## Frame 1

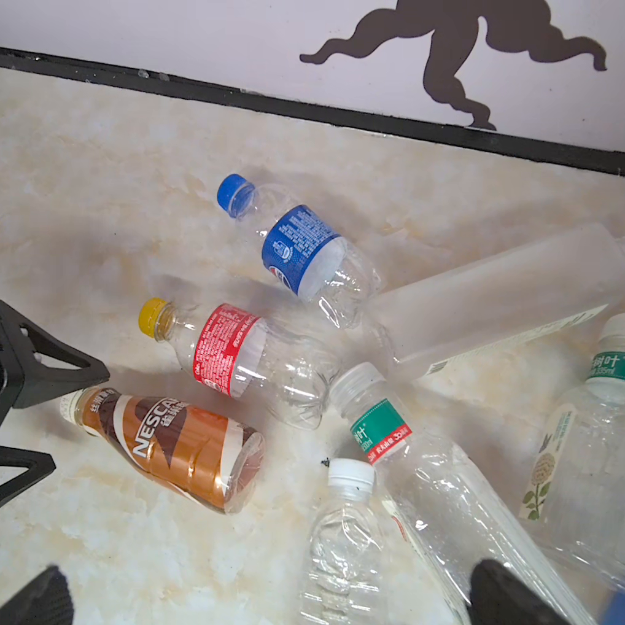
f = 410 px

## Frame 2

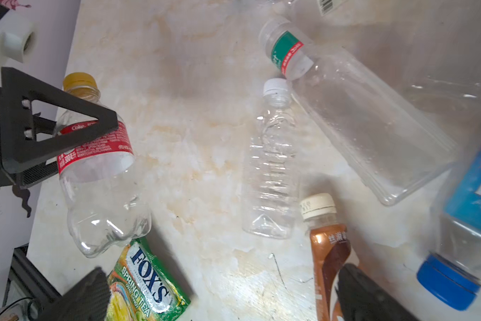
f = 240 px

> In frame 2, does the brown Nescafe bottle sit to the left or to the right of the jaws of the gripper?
right
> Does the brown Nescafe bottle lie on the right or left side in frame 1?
left
